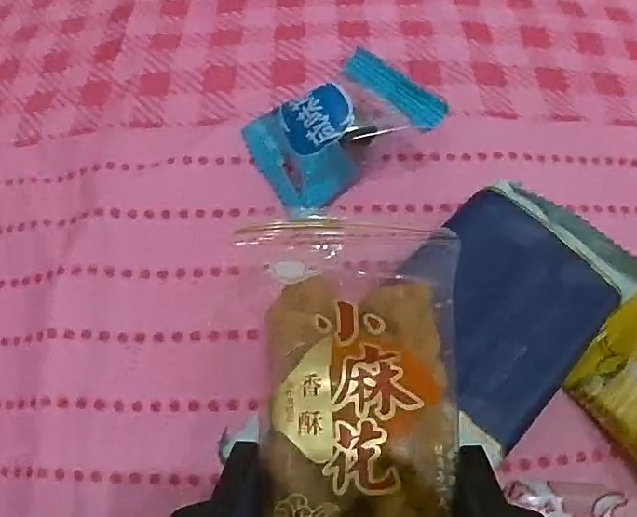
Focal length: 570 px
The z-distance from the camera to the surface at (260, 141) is 0.187 m.
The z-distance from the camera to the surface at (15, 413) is 0.148 m.
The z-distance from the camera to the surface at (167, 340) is 0.158 m.
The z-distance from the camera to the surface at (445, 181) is 0.182 m.
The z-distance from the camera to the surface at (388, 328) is 0.118 m.
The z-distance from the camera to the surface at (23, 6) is 0.247 m.
